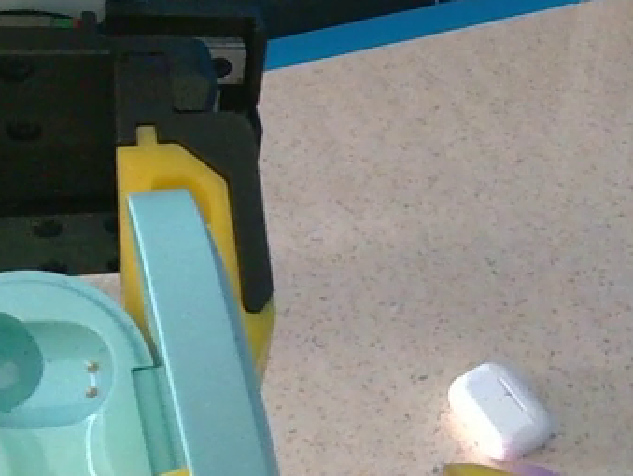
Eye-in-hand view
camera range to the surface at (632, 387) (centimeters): 45.2
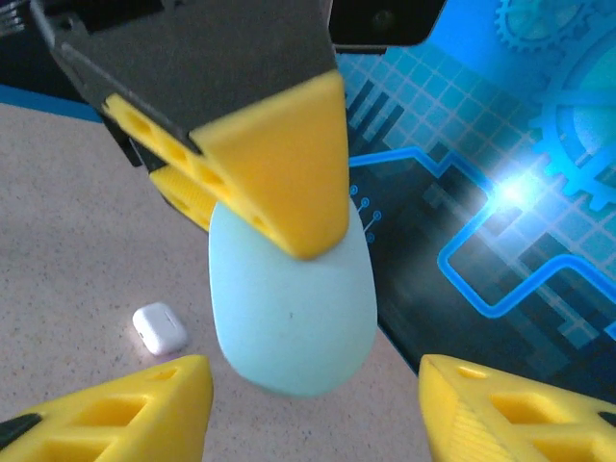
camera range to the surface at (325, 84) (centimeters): 7.5
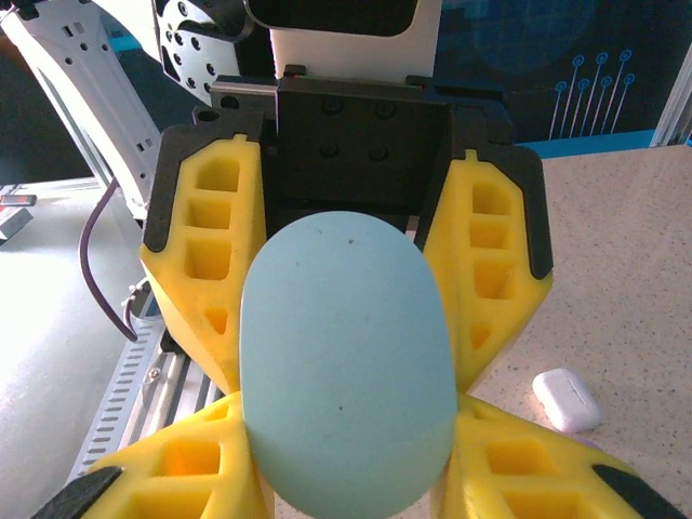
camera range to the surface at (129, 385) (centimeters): 47.1
